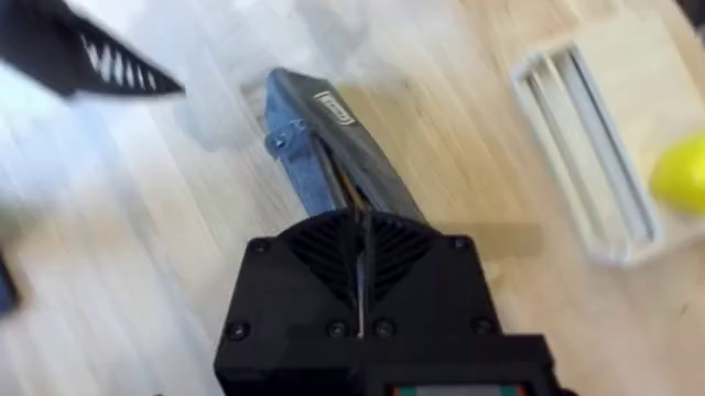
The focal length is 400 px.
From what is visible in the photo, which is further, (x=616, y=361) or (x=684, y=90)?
(x=616, y=361)

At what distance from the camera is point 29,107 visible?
41.7 centimetres

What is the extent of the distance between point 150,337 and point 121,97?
245 mm

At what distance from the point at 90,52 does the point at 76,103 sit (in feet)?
0.73

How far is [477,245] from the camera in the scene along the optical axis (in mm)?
385

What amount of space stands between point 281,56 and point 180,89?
0.510 feet

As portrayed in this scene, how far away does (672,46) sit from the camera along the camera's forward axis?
1.103ft

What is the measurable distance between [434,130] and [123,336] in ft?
1.19

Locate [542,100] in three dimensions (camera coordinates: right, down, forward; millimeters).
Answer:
(174, -87, 380)

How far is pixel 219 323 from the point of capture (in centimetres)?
38.5

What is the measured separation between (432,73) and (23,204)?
0.43 meters

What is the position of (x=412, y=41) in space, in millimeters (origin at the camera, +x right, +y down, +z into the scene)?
(55, -152, 406)

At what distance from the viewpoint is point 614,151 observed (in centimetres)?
34.2

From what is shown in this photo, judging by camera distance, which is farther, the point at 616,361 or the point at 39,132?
the point at 39,132

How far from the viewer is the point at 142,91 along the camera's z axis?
0.26 metres

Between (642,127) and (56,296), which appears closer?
(642,127)

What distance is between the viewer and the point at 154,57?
1.367ft

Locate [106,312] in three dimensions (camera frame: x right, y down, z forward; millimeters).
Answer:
(-244, 118, 392)

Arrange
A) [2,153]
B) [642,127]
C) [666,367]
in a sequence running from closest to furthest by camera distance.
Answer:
1. [642,127]
2. [666,367]
3. [2,153]

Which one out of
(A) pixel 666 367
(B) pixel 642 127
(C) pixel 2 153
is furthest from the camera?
(C) pixel 2 153

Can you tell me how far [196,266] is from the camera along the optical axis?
15.44 inches

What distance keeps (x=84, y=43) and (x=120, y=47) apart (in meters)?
0.02

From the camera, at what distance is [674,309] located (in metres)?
0.38
